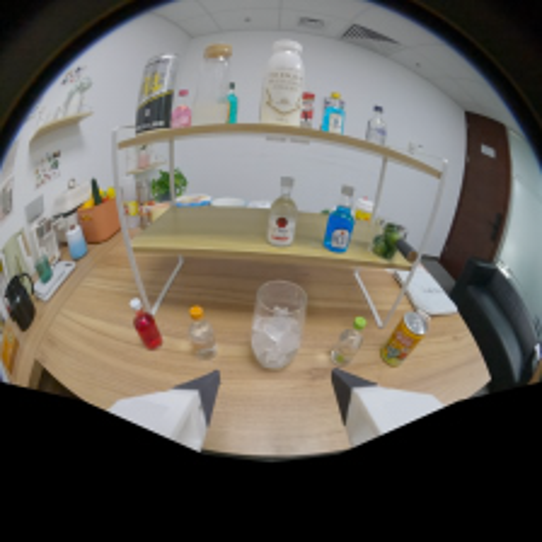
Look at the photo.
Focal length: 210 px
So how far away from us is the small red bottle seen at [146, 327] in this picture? Roughly 27.9 cm
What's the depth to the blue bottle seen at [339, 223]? Roughly 28.2 cm
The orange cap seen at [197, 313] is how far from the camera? Roughly 26.9 cm
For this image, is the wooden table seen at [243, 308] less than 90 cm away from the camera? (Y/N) Y
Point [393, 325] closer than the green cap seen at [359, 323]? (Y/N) N
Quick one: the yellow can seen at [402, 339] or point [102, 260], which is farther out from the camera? Point [102, 260]
